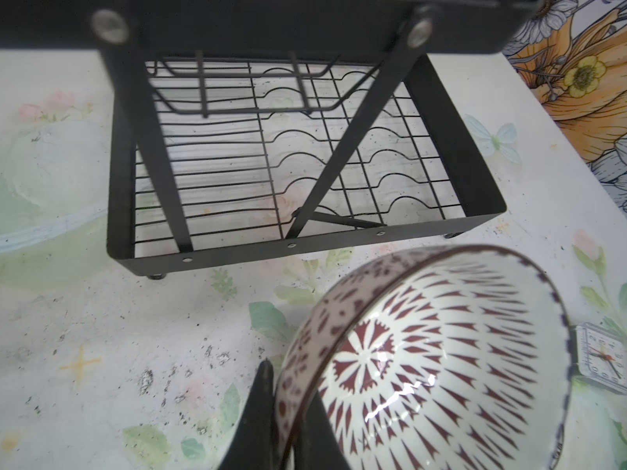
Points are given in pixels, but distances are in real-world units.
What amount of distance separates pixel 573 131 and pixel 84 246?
85.4 cm

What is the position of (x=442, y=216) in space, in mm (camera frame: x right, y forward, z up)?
(165, 365, 24)

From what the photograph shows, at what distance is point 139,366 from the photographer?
0.232m

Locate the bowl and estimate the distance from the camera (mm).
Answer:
[426,366], 133 mm

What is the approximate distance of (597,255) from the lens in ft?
1.461

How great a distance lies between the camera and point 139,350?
0.773 ft

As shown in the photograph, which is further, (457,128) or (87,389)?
(457,128)

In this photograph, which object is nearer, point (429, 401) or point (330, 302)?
point (330, 302)

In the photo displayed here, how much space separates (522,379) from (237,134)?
0.337m

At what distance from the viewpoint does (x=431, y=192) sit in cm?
37.5

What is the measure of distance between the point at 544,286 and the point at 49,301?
1.160 ft

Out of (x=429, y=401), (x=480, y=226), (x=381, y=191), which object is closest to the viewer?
(x=429, y=401)

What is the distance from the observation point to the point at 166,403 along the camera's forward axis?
22.9 centimetres

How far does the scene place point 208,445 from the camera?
22.9 centimetres

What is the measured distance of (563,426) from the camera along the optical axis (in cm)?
11.0

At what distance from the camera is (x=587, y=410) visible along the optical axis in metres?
0.347

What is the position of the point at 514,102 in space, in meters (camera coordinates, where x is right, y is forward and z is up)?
(0.376, 0.537, 0.235)
